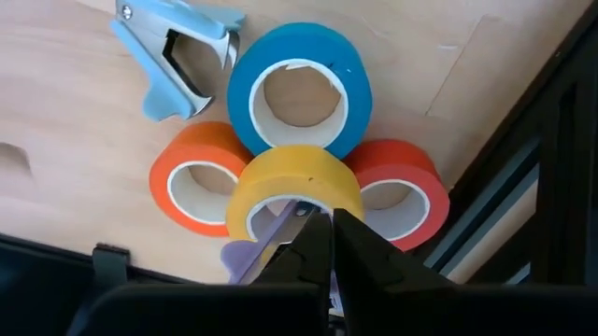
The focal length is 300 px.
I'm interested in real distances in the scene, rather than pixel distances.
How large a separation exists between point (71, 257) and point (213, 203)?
0.154 m

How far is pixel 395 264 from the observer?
0.216 ft

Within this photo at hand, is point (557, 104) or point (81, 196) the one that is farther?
point (81, 196)

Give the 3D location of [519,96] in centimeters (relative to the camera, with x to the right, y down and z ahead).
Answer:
(10.1, -3.4, 13.8)

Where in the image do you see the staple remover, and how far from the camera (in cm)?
[149, 46], 12.4 cm

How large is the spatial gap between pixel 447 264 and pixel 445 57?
11.9 cm

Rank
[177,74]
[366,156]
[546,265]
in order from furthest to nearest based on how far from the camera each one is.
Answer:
[366,156], [177,74], [546,265]

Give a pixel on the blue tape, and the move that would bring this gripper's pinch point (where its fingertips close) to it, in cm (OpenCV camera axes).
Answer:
(299,91), offset (-1.1, -5.7, 3.7)

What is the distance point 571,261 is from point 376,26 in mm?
111

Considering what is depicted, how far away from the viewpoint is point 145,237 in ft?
0.718

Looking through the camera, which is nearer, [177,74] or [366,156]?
[177,74]

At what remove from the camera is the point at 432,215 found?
15.1 cm

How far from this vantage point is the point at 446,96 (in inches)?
5.57

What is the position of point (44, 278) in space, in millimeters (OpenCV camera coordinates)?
(-207, 88, 244)

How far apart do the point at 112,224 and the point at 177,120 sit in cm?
10.7

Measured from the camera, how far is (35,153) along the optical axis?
0.182 m

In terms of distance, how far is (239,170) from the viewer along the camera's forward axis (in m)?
0.146

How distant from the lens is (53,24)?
137mm

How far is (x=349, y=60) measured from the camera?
0.113 meters
